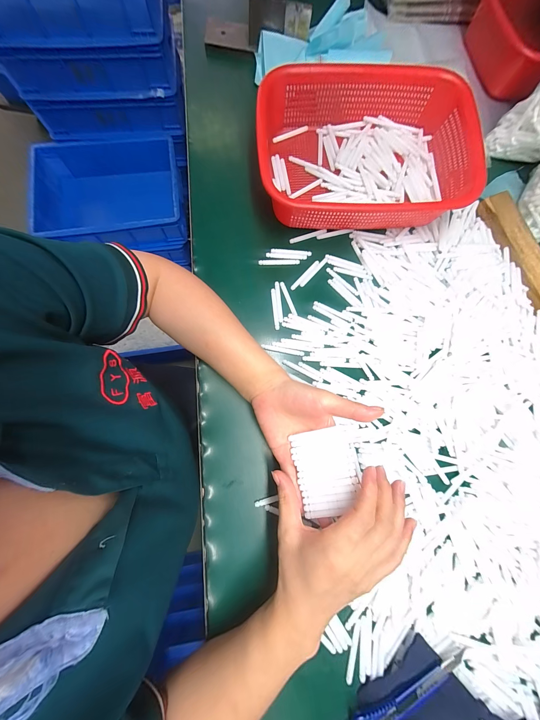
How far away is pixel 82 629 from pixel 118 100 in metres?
1.070

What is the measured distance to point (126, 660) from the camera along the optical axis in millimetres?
188

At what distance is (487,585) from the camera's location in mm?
305

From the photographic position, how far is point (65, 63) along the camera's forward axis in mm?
626

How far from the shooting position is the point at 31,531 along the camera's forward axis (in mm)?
154

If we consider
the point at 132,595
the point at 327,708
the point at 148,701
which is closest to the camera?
the point at 132,595

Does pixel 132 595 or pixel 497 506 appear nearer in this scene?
pixel 132 595

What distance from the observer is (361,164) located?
1.267 ft

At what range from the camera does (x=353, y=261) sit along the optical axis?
0.383 m

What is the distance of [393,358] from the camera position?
1.163 ft

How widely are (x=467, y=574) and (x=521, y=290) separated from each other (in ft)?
1.260

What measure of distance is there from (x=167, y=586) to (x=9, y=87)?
1767 millimetres

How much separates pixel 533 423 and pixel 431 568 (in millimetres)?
228

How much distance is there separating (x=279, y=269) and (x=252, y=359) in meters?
0.158

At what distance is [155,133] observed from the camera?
2.587 feet

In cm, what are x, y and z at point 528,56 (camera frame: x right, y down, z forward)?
(40.0, -47.0, 40.5)

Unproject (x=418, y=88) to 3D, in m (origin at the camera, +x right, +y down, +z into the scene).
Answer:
(0.205, -0.373, 0.359)

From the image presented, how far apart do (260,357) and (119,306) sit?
0.511ft

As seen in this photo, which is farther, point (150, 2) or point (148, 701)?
point (150, 2)

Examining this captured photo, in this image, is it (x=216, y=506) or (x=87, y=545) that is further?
(x=216, y=506)

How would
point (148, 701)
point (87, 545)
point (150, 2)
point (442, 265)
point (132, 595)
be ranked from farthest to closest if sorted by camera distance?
1. point (150, 2)
2. point (442, 265)
3. point (148, 701)
4. point (132, 595)
5. point (87, 545)

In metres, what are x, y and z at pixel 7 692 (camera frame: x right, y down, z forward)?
(-0.117, 0.149, 0.117)

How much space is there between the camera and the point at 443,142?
1.286 feet
